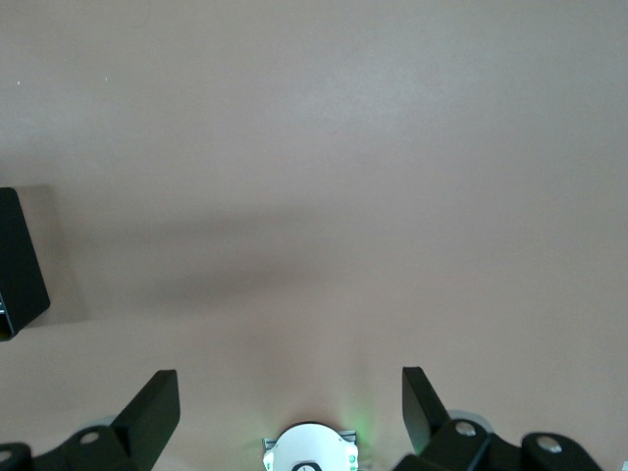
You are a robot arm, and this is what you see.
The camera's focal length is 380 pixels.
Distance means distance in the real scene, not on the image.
[INFO] Euclidean the spot at pixel (299, 163)–the spot at pixel (144, 124): 26.2 centimetres
[INFO] the spot at pixel (235, 303) depth (from camera): 69.4 centimetres
[INFO] which nearer the spot at pixel (144, 124) vs the spot at pixel (67, 414): the spot at pixel (144, 124)
[INFO] measured depth of the spot at pixel (36, 278): 65.9 centimetres
[INFO] measured depth of the spot at pixel (299, 163): 63.4 centimetres
[INFO] the spot at pixel (140, 250) depth (from camera): 67.1 centimetres
